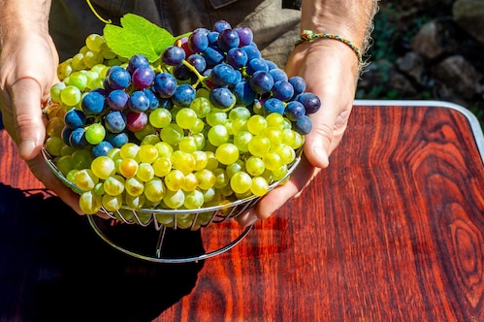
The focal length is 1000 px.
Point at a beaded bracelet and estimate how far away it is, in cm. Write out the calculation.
Pixel: (328, 36)
Endpoints: (301, 33), (361, 50)
Size in pixels = √((361 - 301)² + (50 - 33)²) = 62 px
Real size ≈ 7.1 cm
Depth = focal length × real size / size in pixels = 1000 × 7.1 / 62 = 114.5 cm
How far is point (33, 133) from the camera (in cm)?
99.7
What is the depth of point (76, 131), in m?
0.940
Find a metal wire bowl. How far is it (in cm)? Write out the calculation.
Pixel: (172, 218)
Endpoints: (88, 218), (288, 177)
Size in pixels = √((288 - 88)² + (218 - 177)²) = 204 px
Real size ≈ 19.9 cm
Depth = focal length × real size / size in pixels = 1000 × 19.9 / 204 = 97.5 cm
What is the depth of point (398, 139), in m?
1.207
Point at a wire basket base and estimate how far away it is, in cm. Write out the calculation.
Pixel: (159, 242)
Endpoints: (93, 229), (239, 242)
Size in pixels = √((239 - 93)² + (242 - 229)²) = 147 px
Real size ≈ 15.5 cm
Depth = focal length × real size / size in pixels = 1000 × 15.5 / 147 = 105.4 cm
